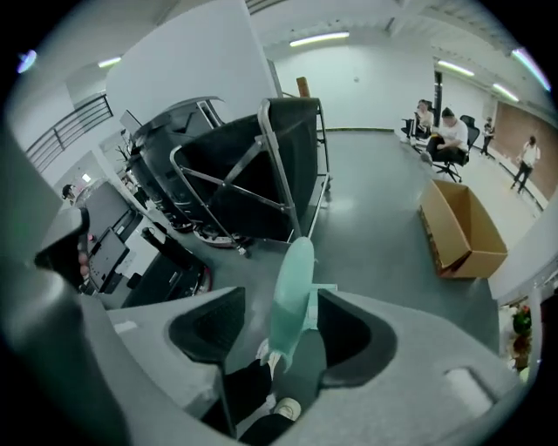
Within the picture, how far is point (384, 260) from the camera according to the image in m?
0.666

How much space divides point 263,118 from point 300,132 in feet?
0.932

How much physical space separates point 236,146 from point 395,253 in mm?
1001

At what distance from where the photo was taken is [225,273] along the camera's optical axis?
889 mm

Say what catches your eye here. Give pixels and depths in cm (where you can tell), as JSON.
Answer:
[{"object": "handle", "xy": [289, 288]}, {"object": "black folding cart", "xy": [254, 175], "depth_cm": 39.6}]

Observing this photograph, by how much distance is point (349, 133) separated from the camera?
2.406 meters

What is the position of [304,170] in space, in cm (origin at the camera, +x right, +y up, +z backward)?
(12.1, 25.8, -60.0)

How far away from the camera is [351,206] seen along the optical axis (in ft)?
3.342

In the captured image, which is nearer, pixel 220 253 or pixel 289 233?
pixel 289 233

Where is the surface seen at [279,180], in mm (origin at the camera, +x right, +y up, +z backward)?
(0, 119, -351)

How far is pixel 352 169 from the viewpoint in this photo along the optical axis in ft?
4.553

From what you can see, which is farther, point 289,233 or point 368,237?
point 368,237

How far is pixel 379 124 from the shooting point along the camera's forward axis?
7.257ft

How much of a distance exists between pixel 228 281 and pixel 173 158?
0.792 metres

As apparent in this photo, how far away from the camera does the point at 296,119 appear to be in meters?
0.401

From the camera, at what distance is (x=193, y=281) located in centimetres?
72.3

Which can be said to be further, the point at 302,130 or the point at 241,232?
the point at 241,232

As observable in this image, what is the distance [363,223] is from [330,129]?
10.156ft
